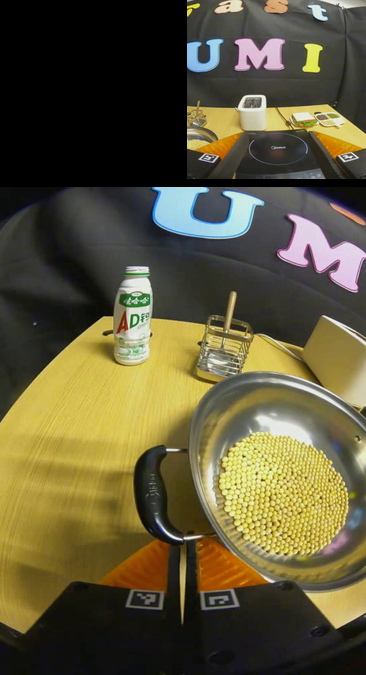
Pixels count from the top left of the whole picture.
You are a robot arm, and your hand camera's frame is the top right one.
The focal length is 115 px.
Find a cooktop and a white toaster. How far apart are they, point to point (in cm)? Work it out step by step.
Cooktop: pixel (277, 157), depth ≈ 30.6 cm
White toaster: pixel (252, 112), depth ≈ 45.9 cm
Offset across the image ≈ 17.3 cm
Depth offset = 45.9 - 30.6 = 15.3 cm
Total distance = sqrt(offset across the image^2 + depth offset^2) = sqrt(17.3^2 + 15.3^2) = 23.1 cm
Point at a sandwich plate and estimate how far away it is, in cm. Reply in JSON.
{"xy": [303, 119], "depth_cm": 54.7}
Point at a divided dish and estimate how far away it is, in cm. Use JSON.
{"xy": [330, 119], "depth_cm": 59.8}
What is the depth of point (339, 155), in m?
0.069
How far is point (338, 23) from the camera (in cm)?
71.8
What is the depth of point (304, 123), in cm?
53.5
